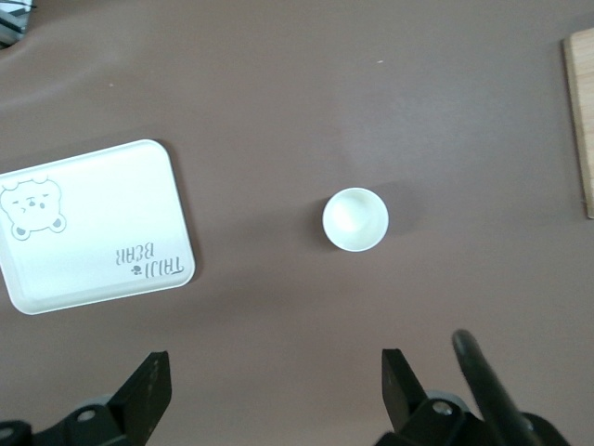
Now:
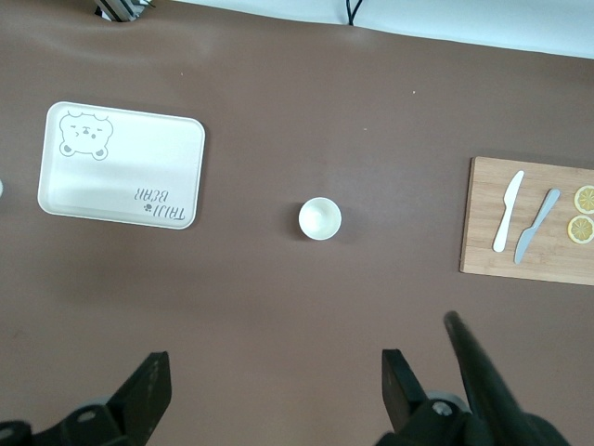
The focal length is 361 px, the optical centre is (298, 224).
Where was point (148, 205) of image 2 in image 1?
[136, 267]
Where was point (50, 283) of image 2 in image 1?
[68, 390]
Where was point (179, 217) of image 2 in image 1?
[177, 270]
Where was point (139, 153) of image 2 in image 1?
[101, 207]
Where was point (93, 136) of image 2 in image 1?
[41, 205]
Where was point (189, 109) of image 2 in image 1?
[137, 127]
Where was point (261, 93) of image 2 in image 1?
[218, 68]
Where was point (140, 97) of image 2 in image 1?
[74, 135]
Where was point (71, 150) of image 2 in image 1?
[24, 231]
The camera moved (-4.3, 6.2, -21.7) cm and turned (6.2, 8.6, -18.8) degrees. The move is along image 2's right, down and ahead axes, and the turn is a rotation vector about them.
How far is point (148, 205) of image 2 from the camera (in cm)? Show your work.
Same point in image 1: (136, 267)
Lens distortion: small
Without the rotation = (136, 267) rotated by (-6.2, -8.6, 18.8) degrees = (51, 242)
Disparity in x = 51 - 148 = -97 px
Pixels from centre = 51 - 298 = -247 px
Depth = (focal length · move right - pixels from centre · move ahead) / disparity = (361 · (-4.3) - (-247) · (-21.7)) / (-97) = (-1552.3 - 5359.9) / (-97) = -6912.2 / (-97) = 71.3 cm
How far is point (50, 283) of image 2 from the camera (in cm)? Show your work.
Same point in image 1: (68, 390)
Lens distortion: small
Without the rotation = (68, 390) rotated by (-6.2, -8.6, 18.8) degrees = (-90, 355)
Disparity in x = -90 - 50 = -140 px
Pixels from centre = -90 - 298 = -388 px
Depth = (focal length · move right - pixels from centre · move ahead) / disparity = (361 · (-4.3) - (-388) · (-21.7)) / (-140) = (-1552.3 - 8419.6) / (-140) = -9971.9 / (-140) = 71.2 cm
